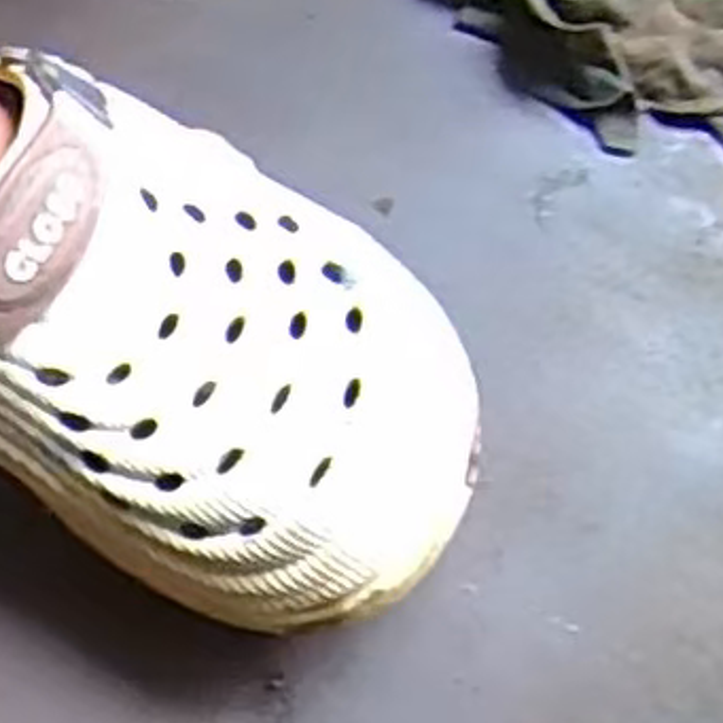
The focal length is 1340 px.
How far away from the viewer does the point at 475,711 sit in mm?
375

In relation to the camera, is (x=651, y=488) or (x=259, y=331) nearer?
(x=259, y=331)

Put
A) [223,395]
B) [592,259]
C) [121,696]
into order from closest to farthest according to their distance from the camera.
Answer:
[223,395]
[121,696]
[592,259]

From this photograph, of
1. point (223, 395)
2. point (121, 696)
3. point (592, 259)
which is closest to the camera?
point (223, 395)

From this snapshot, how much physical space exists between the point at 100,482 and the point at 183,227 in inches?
2.84

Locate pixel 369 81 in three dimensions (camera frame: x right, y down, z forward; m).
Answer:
(0.003, -0.095, 0.453)

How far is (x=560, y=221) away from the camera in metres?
0.42

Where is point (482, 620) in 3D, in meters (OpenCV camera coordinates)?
(0.034, 0.073, 0.384)

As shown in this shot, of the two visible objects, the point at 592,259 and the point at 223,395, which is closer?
the point at 223,395

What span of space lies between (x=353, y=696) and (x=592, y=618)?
7.1 cm

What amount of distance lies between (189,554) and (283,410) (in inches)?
1.70

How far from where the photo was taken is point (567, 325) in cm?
41.2

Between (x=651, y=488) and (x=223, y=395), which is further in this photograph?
(x=651, y=488)

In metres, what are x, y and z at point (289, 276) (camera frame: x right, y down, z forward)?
(-0.020, -0.023, 0.366)

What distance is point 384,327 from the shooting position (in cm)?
35.7

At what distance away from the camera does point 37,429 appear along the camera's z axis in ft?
1.13

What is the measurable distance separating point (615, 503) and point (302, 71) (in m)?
0.18

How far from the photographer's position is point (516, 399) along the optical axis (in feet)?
1.33

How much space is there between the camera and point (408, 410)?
346 mm

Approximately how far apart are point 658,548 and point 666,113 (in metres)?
0.14

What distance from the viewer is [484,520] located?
0.39 metres

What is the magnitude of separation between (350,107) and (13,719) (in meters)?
0.22

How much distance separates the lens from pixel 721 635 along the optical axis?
1.248 feet
